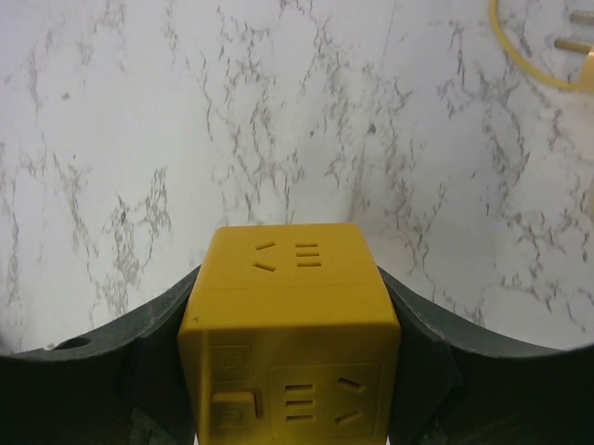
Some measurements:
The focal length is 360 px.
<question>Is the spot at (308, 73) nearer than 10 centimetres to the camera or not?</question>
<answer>nope</answer>
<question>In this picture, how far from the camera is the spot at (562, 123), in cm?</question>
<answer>16.4 centimetres</answer>
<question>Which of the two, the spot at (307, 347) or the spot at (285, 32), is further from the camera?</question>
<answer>the spot at (285, 32)</answer>
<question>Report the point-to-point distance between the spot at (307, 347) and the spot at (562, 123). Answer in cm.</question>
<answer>15.9 centimetres</answer>
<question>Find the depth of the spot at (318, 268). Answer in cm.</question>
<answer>11.4 centimetres</answer>
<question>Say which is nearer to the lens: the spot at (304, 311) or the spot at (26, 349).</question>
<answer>the spot at (304, 311)</answer>
